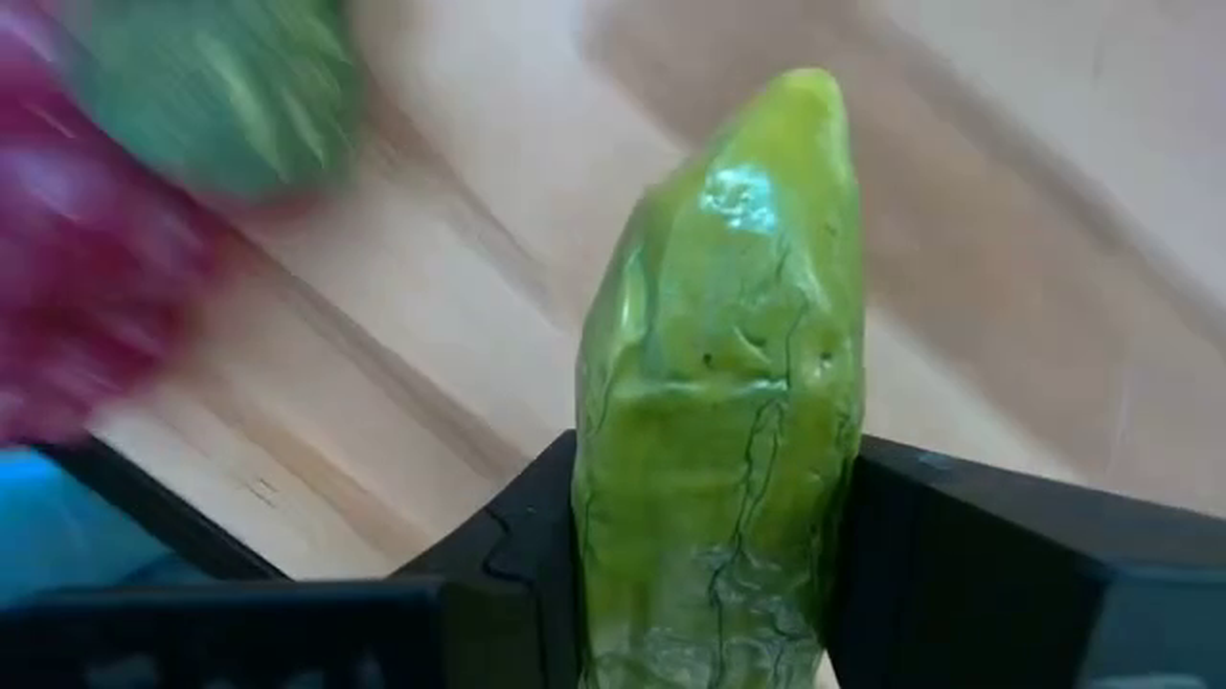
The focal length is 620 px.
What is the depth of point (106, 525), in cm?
20.4
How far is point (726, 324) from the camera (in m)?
0.071
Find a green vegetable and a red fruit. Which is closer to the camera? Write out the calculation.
Green vegetable: at (721, 356), depth ≈ 7.2 cm
Red fruit: at (108, 238), depth ≈ 11.2 cm
Depths: 7.2 < 11.2
Closer to the camera: green vegetable
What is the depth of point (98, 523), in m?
0.204
